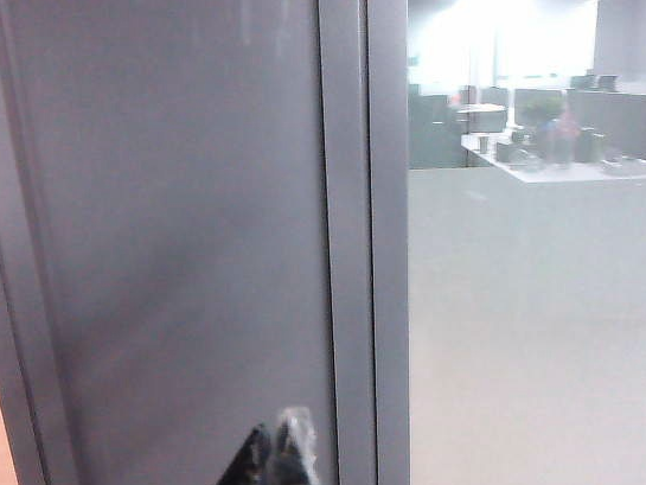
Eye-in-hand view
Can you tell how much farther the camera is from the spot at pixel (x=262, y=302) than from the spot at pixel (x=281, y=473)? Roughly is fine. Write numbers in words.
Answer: thirty-one centimetres
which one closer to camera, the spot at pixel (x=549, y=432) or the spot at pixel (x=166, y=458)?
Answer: the spot at pixel (x=166, y=458)
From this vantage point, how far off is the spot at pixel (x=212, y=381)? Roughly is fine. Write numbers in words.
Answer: forty-one centimetres
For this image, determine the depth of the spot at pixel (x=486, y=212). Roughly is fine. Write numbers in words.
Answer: fifty centimetres
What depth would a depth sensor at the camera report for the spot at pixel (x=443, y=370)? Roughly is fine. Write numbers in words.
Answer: fifty-two centimetres
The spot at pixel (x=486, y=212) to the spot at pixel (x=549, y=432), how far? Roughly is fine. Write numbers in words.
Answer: twenty-three centimetres
